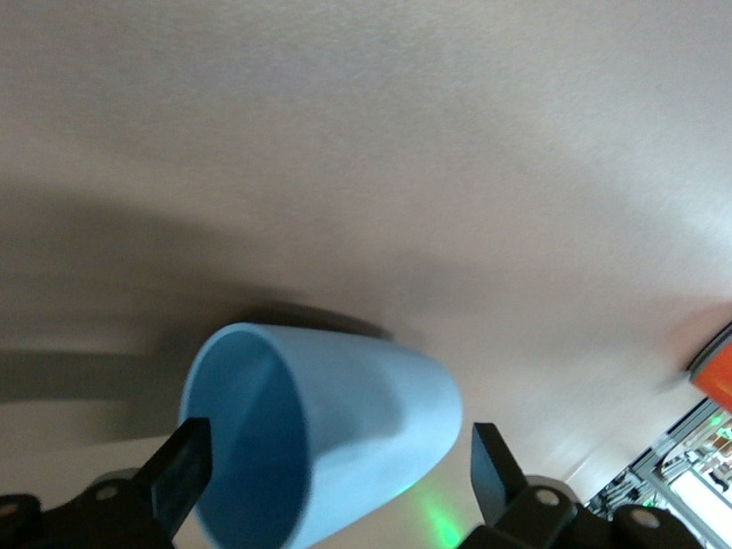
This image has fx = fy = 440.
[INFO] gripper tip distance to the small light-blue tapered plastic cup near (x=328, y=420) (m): 0.039
